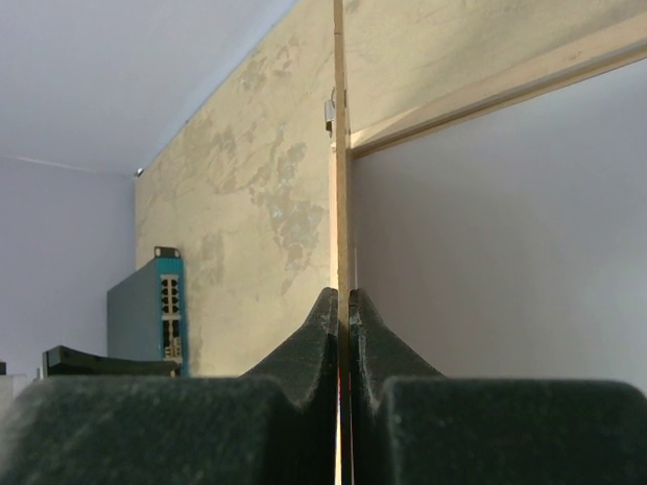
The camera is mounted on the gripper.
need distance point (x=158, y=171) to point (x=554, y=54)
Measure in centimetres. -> roughly 76 cm
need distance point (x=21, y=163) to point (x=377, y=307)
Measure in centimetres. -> roughly 86 cm
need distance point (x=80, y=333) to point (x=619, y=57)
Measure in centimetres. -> roughly 97 cm
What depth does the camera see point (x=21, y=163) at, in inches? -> Maybe 36 in.
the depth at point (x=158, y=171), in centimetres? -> 89 cm.
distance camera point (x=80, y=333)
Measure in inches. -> 36 in from the camera.
